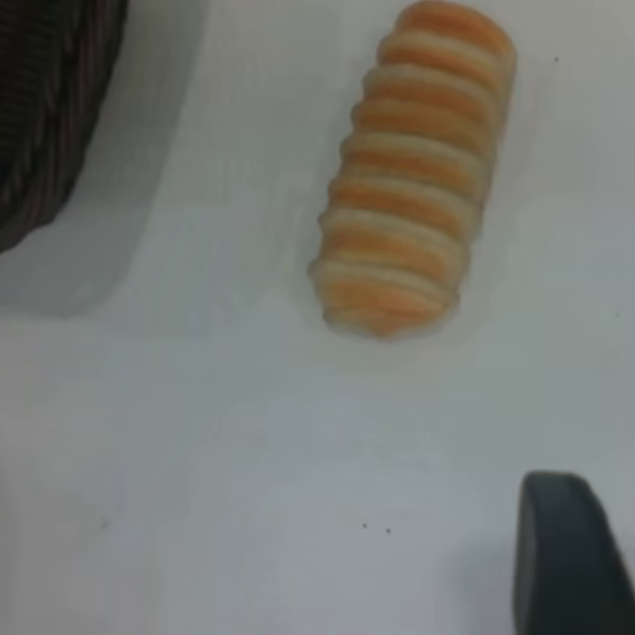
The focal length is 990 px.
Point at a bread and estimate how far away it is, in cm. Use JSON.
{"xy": [400, 221], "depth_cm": 39.2}
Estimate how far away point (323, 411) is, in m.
0.42
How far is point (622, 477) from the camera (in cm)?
40.1
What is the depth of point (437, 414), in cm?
41.3
